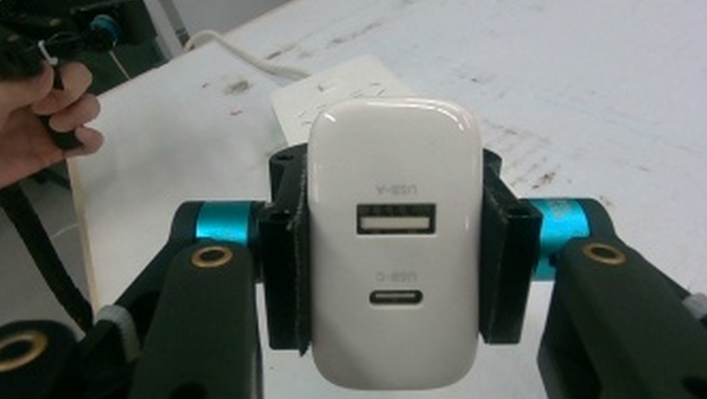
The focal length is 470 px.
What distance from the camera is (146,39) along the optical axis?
0.878ft

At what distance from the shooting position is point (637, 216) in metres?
0.217

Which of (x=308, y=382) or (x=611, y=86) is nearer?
(x=308, y=382)

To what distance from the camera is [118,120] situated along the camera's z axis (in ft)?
1.578

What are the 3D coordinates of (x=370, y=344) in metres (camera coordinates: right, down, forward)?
(0.003, 0.030, 0.095)

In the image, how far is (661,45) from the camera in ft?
1.040

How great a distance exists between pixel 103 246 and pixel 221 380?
307mm

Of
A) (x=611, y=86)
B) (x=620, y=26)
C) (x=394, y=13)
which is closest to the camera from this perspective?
(x=611, y=86)

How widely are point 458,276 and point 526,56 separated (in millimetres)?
309

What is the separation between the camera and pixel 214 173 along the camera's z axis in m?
0.347

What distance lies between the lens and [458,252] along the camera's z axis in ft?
0.305

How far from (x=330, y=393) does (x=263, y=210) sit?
128mm

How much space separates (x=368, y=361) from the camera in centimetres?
9.5

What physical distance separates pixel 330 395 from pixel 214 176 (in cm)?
20.7

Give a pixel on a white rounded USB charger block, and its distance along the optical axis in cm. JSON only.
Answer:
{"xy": [394, 257], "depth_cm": 9.3}

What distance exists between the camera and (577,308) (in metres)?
0.070

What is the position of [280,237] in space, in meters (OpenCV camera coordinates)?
(-0.013, 0.007, 0.084)

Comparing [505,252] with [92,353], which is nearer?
[92,353]
